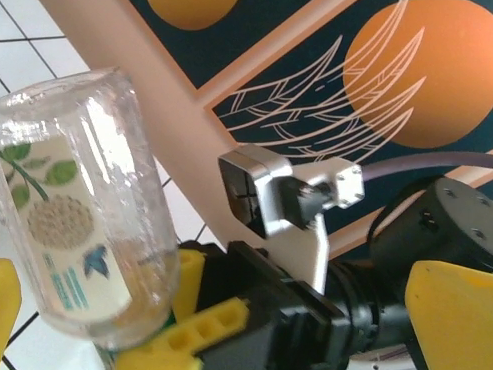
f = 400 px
**Question:** how far is the bottle at (59,148) away from the gripper tips
**Answer:** 0.070 metres

